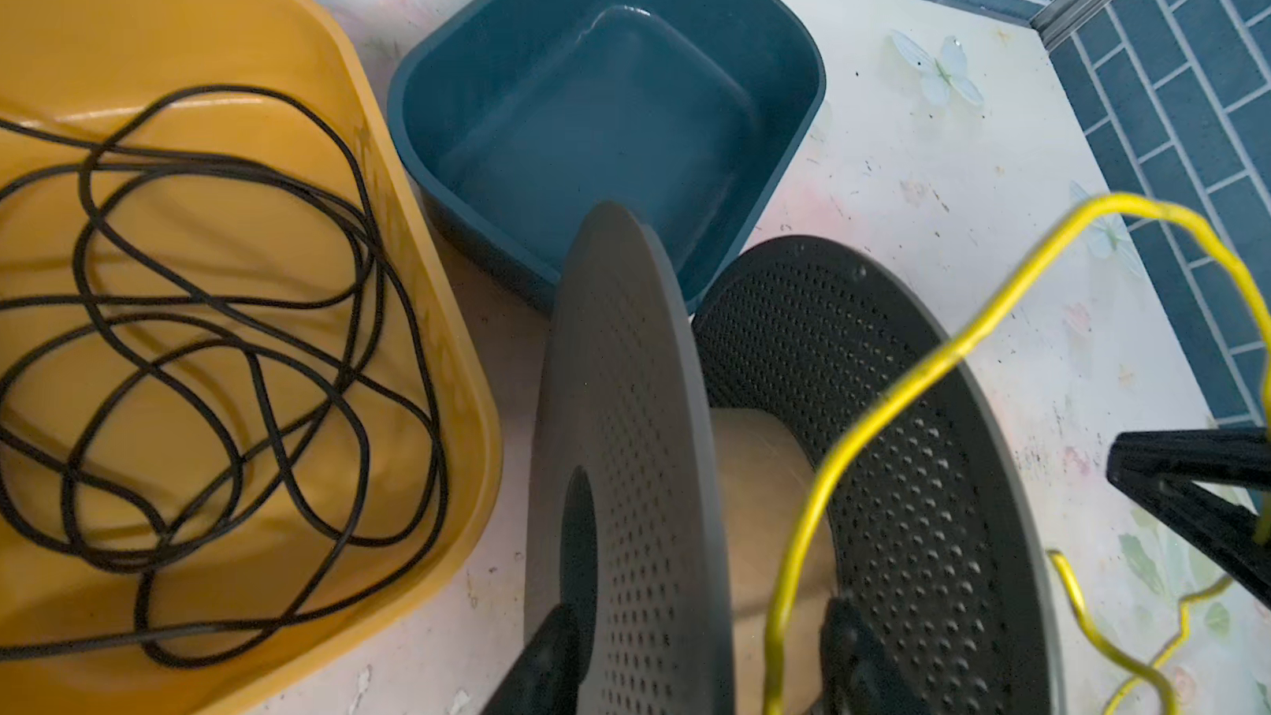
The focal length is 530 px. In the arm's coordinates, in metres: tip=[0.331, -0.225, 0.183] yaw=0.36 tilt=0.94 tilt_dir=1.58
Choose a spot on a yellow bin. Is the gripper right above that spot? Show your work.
Yellow bin: at (88, 30)
Going straight down, the gripper lands at: (691, 627)
Offset right in the picture ≈ -0.191 m
Offset up in the picture ≈ 0.189 m
Picture right, in the arm's axes = (cos(yaw), sin(yaw)) = (cos(0.36), sin(0.36)) = (0.936, 0.352)
Picture up, in the arm's axes = (-sin(yaw), cos(yaw)) = (-0.352, 0.936)
Move = offset right × picture right + offset up × picture up = -0.191 × (0.936, 0.352) + 0.189 × (-0.352, 0.936) = (-0.245, 0.110) m
New position = tip + move = (0.331, -0.225) + (-0.245, 0.110) = (0.086, -0.115) m
Length of the move = √((-0.245)² + 0.110²) = 0.269 m
Lined up (within 0.02 m)? 0.269 ≥ 0.02, so no
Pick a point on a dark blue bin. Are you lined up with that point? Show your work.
Dark blue bin: at (629, 80)
Going straight down, the gripper lands at: (691, 627)
Offset right in the picture ≈ 0.033 m (measured parallel to the ground, though from here the point appears left of the landing spot)
Offset up in the picture ≈ 0.286 m
Picture right, in the arm's axes = (cos(yaw), sin(yaw)) = (cos(0.36), sin(0.36)) = (0.936, 0.352)
Picture up, in the arm's axes = (-sin(yaw), cos(yaw)) = (-0.352, 0.936)
Move = offset right × picture right + offset up × picture up = 0.033 × (0.936, 0.352) + 0.286 × (-0.352, 0.936) = (-0.070, 0.279) m
New position = tip + move = (0.331, -0.225) + (-0.070, 0.279) = (0.261, 0.054) m
Length of the move = √((-0.070)² + 0.279²) = 0.288 m
Lined up (within 0.02 m)? 0.288 ≥ 0.02, so no
